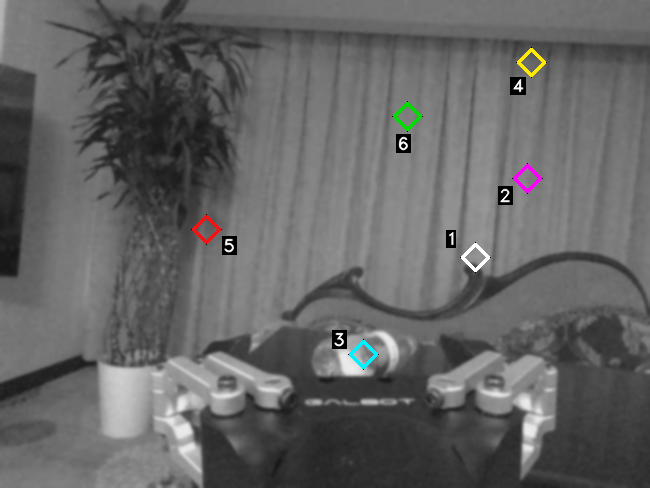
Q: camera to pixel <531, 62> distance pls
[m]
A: 2.41
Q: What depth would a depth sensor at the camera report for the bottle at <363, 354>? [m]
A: 0.51
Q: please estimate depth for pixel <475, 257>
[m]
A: 2.35
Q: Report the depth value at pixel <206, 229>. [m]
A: 2.56
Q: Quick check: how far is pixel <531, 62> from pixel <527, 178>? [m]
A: 0.71
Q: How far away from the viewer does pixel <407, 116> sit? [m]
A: 2.45
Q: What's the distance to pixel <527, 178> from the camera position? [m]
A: 2.40
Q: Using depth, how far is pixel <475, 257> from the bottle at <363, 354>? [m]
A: 2.02
